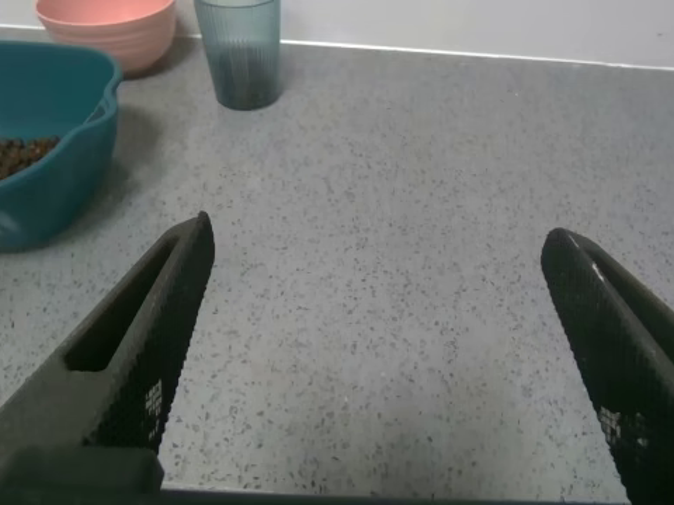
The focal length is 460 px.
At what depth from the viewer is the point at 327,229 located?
372mm

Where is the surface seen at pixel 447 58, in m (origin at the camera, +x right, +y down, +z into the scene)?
(0.146, -0.258, 0.606)

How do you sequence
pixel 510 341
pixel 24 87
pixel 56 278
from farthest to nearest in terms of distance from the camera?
pixel 24 87
pixel 56 278
pixel 510 341

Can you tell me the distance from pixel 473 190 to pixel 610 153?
169mm

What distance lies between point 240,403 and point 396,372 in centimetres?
9.6

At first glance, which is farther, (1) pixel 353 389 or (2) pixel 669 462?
(1) pixel 353 389

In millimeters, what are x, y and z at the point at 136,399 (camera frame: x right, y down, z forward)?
(-34, 25, 77)

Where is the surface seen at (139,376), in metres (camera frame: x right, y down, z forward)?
(-0.034, 0.021, 0.078)

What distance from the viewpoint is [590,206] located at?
1.318 feet

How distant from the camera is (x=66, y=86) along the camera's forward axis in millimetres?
414

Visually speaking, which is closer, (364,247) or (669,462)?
(669,462)

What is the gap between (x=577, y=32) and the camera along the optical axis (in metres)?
0.591

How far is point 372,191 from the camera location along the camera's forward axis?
408 mm

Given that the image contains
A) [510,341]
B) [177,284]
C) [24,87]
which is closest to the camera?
[177,284]

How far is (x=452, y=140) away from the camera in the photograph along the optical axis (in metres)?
0.468

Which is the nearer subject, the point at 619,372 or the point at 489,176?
the point at 619,372

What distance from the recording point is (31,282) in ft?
1.057

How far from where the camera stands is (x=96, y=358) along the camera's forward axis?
8.1 centimetres

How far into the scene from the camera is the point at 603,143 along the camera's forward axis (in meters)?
0.475

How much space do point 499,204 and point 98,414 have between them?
1.256 ft

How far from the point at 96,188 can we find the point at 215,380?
0.680ft

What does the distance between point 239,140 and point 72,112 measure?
154 mm

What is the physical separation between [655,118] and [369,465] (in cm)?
51.7
